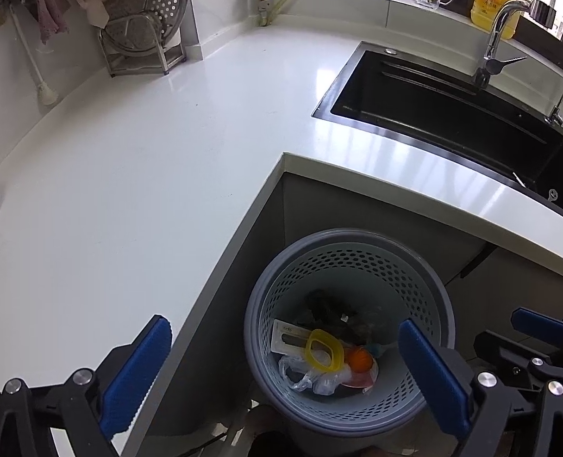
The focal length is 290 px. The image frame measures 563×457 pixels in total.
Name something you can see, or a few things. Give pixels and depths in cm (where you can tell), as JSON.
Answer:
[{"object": "orange ball", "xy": [357, 356], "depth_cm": 42.8}, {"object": "yellow ring lid", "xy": [323, 349]}, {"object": "white card", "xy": [289, 336], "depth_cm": 43.1}, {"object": "tap", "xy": [498, 30]}, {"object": "white L-shaped counter", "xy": [147, 160], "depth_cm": 37.8}, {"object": "black sink", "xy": [470, 126], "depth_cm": 61.8}]

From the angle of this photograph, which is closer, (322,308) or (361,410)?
(361,410)

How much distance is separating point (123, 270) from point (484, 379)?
1.064ft

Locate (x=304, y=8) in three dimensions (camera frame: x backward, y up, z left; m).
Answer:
(-0.656, 0.661, -0.065)

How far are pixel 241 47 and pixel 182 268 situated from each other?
1.965 feet

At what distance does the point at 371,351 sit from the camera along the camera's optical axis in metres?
0.438

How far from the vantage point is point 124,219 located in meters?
0.319

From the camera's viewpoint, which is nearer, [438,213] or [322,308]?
[438,213]

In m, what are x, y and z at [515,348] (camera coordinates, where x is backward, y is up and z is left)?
(-0.106, -0.066, -0.130)

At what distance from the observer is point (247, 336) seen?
0.304 meters

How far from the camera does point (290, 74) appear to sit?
0.505m

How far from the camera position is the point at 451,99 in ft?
1.949

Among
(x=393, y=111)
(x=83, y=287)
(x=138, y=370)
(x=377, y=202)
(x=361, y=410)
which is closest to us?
(x=138, y=370)

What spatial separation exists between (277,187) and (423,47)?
24.70 inches

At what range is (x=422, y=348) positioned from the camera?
0.086 m

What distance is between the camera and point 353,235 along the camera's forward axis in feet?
1.227

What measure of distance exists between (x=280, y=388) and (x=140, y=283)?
198mm

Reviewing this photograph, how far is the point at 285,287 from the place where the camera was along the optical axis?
1.346 ft
